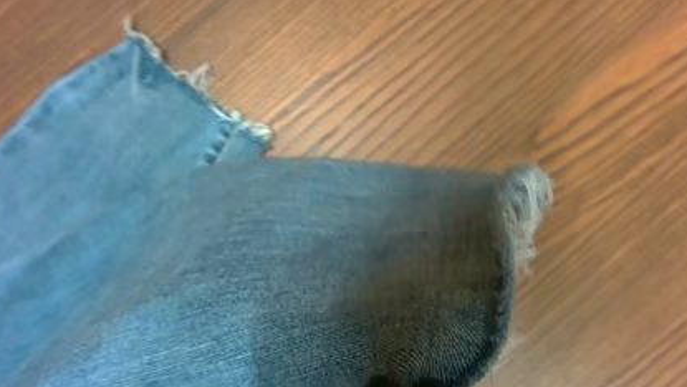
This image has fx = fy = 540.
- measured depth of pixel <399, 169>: 35.7 cm
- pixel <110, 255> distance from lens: 36.7 cm
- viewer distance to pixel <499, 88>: 35.3 cm
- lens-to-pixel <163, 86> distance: 37.3 cm
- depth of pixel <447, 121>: 35.6 cm
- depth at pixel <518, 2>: 35.3 cm
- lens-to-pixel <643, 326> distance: 34.2 cm
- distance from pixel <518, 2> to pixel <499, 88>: 5.9 cm
